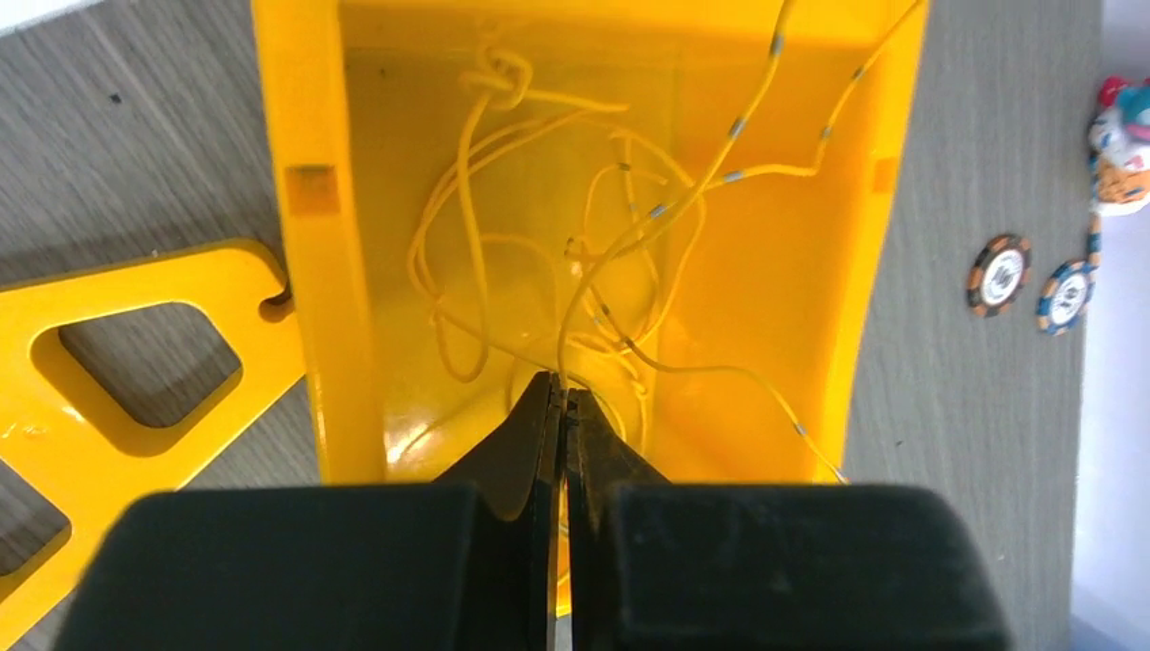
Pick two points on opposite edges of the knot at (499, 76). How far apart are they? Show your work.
Actual span ≈ 1.5 cm
Edges: (477, 60), (525, 95)
Span in the image = sqrt((525 - 477)^2 + (95 - 60)^2) = 59 px
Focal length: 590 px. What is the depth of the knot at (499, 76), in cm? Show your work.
Distance = focal length * actual span / span in the image = 590 * 1.5 / 59 = 15.0 cm
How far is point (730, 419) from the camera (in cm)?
17.9
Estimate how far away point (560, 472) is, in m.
0.093
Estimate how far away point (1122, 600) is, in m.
0.428
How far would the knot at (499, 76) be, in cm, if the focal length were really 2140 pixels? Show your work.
Distance = focal length * actual span / span in the image = 2140 * 1.5 / 59 = 54.4 cm
